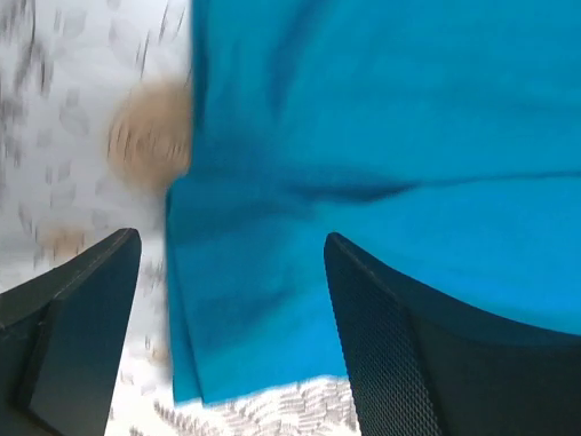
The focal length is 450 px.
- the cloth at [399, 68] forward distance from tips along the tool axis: 52 mm.
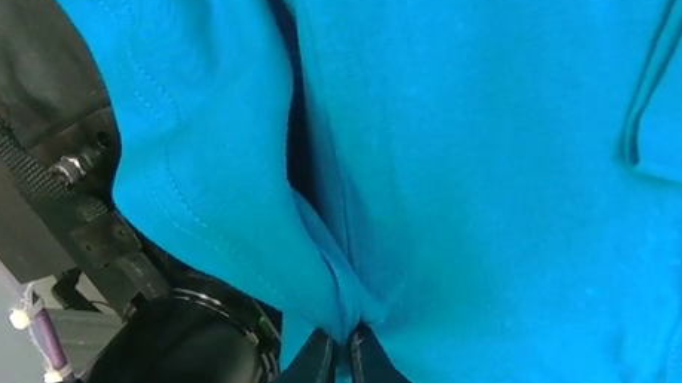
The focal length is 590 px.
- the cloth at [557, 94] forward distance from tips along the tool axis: 48 mm.
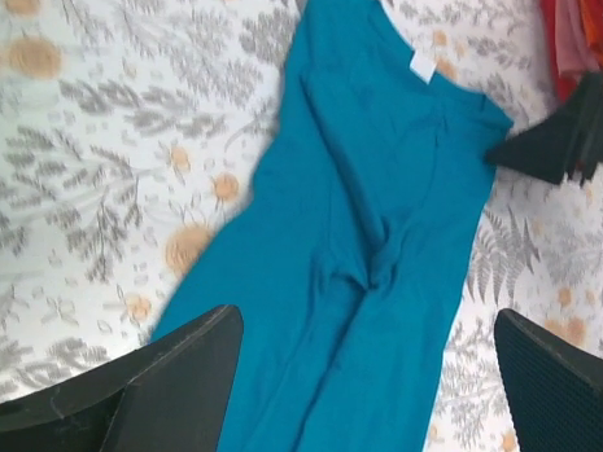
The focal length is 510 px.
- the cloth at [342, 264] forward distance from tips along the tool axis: 172 mm.
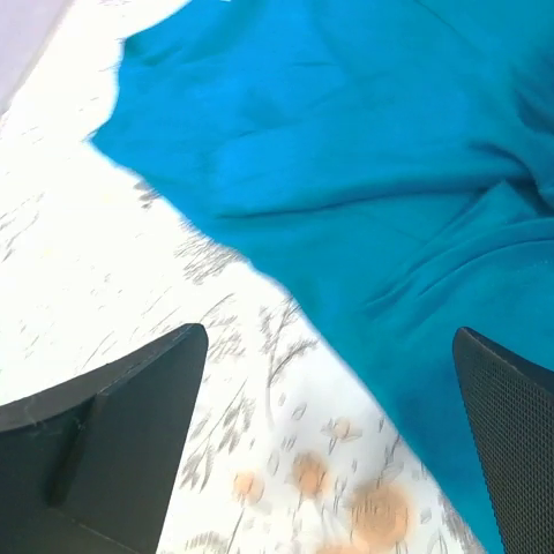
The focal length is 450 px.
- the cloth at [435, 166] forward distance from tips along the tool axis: 85 mm.
